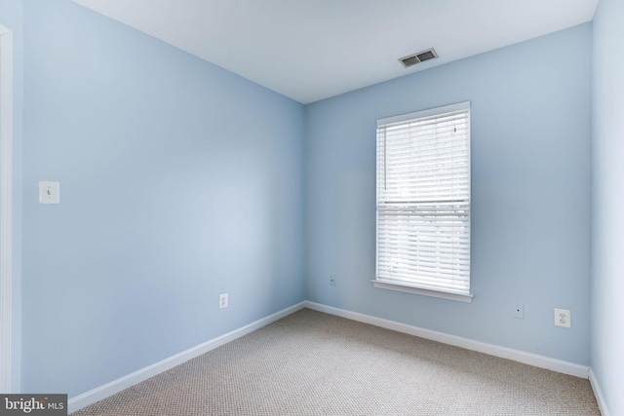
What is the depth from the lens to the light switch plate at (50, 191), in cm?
168.1
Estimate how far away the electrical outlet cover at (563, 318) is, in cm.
210.5
